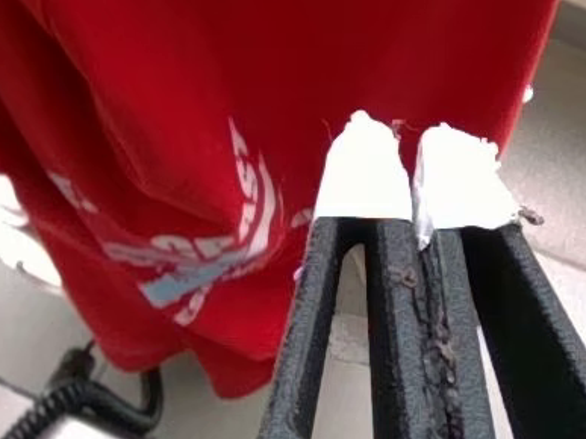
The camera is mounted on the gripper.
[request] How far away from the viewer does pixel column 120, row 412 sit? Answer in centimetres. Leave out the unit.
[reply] 75.7
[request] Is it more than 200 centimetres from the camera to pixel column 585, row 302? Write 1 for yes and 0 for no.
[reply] 0
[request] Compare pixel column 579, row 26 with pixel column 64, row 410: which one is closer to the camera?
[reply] pixel column 64, row 410
